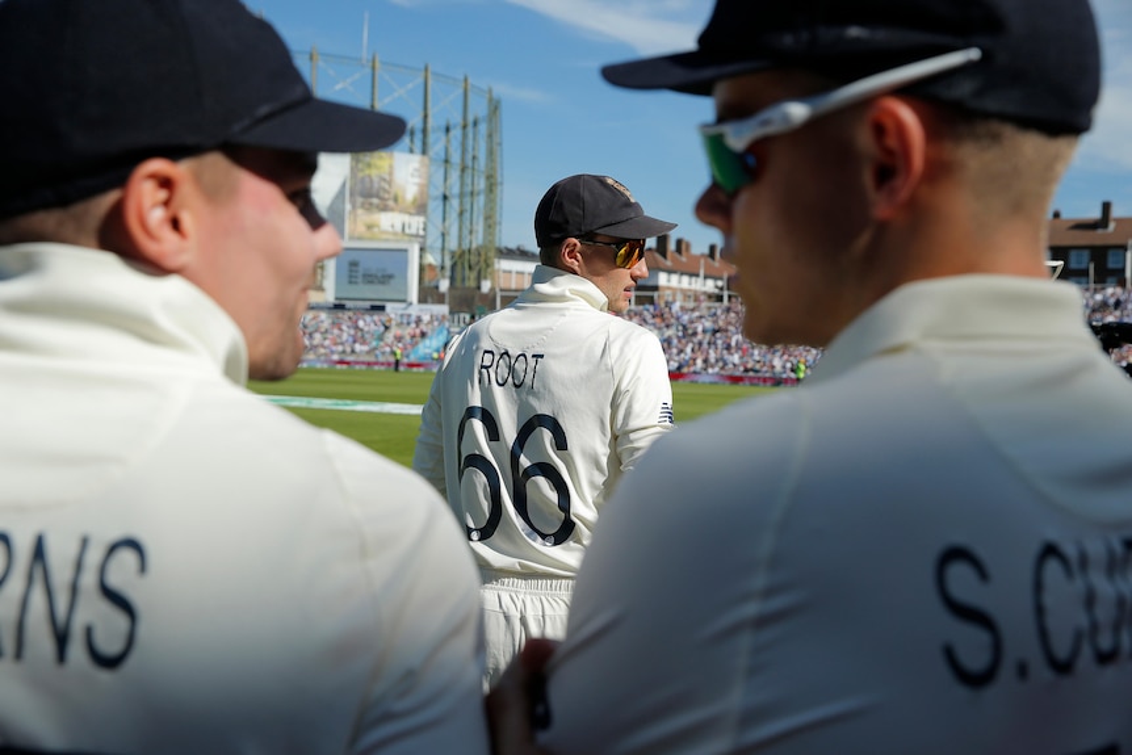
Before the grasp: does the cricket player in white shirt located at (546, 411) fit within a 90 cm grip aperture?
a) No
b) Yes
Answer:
b
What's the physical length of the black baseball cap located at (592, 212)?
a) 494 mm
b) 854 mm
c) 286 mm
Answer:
c
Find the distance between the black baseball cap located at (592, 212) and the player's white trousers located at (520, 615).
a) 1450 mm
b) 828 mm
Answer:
b
